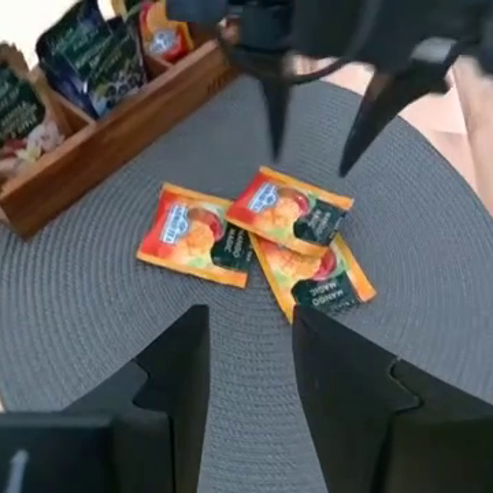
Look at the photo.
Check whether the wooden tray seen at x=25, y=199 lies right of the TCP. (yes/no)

No.

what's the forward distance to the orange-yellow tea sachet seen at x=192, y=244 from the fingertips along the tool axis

Around 195 mm to go.

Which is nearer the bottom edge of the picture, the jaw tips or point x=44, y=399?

Point x=44, y=399 is closer to the bottom edge than the jaw tips.

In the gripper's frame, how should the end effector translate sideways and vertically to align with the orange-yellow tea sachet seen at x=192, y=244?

The alignment correction needed for the orange-yellow tea sachet seen at x=192, y=244 in the tool frame is 25 mm to the left and 46 mm down.

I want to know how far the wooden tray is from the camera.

Depth: 283 mm.

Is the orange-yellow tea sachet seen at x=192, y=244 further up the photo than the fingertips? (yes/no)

Yes.

